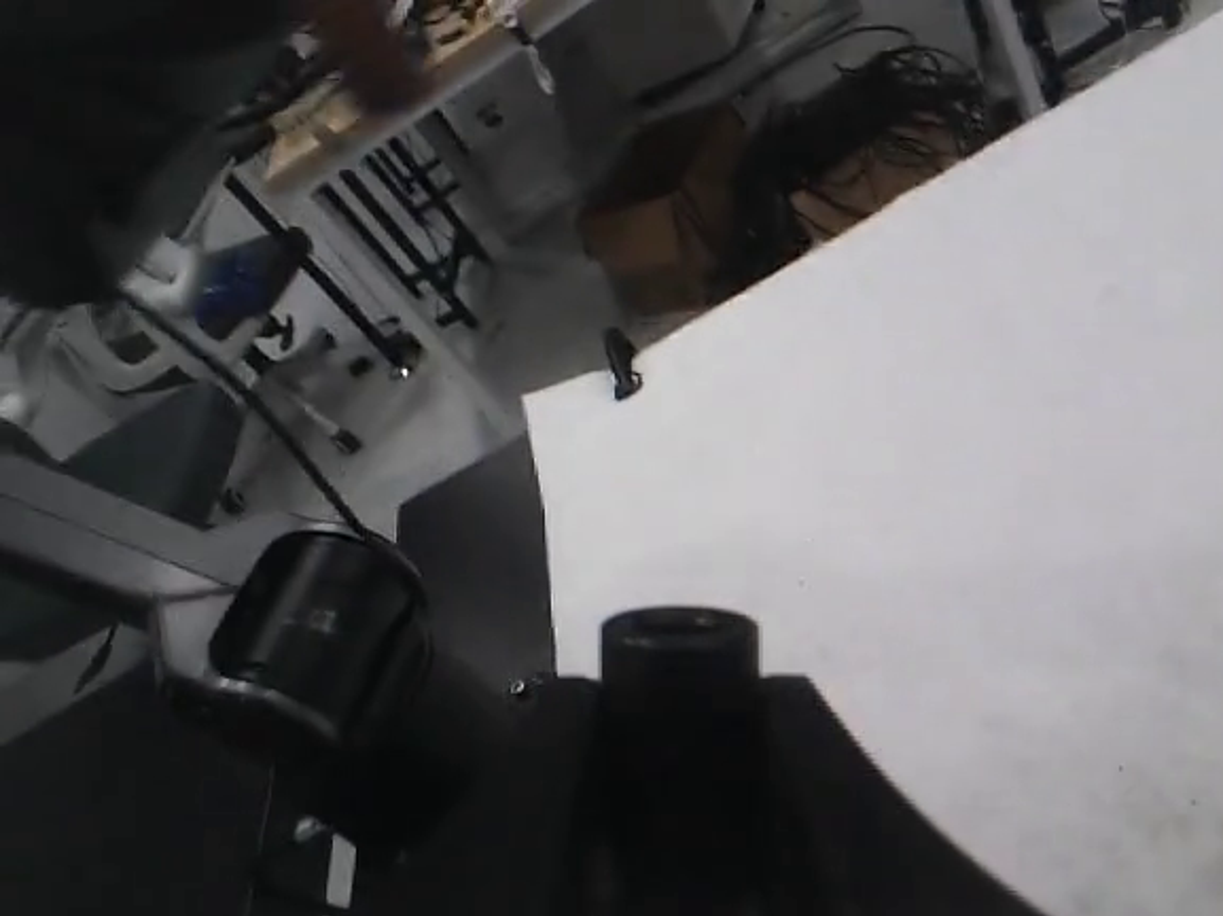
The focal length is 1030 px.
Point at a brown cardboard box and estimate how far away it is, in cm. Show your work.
Pixel: (658, 221)
Edge pixels: (629, 307), (689, 113)
Span in pixels = √((689 - 629)² + (307 - 113)²) = 203 px
True span ≈ 44.9 cm
Distance = focal length · true span / span in pixels = 1030 · 44.9 / 203 = 227.8 cm
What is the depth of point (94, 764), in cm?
76.5
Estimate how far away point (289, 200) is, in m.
1.731
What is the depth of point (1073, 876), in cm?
37.3
